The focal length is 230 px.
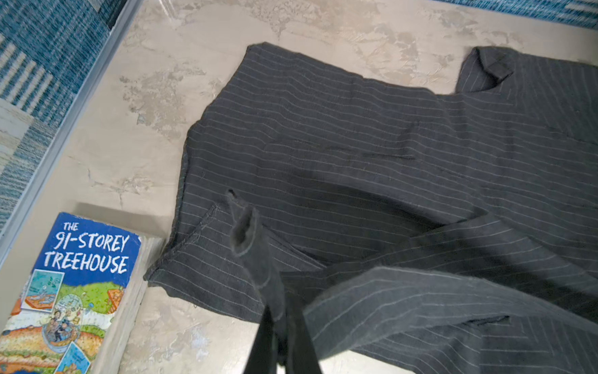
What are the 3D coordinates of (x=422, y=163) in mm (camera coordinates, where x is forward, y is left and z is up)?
(321, -166, 31)

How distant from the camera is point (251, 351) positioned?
6.7cm

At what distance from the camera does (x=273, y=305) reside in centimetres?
7.5

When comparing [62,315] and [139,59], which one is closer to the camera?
[62,315]

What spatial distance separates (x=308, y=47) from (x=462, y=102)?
0.25 metres

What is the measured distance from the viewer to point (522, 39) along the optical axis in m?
0.40

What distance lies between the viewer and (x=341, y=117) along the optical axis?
342mm

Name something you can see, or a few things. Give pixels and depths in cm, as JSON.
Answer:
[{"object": "blue paperback book", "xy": [75, 286], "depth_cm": 23.2}]

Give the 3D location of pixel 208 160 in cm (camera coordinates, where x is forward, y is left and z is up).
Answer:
(30.3, 12.6, 3.5)

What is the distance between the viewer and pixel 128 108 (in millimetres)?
322

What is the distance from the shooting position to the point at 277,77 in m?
0.35

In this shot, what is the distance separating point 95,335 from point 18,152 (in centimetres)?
30.5

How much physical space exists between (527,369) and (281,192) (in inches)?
12.08

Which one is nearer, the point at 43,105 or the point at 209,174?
the point at 209,174

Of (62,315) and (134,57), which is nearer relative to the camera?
(62,315)

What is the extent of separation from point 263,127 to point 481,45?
0.38m

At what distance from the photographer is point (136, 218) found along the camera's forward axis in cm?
28.4

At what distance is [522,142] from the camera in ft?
1.14
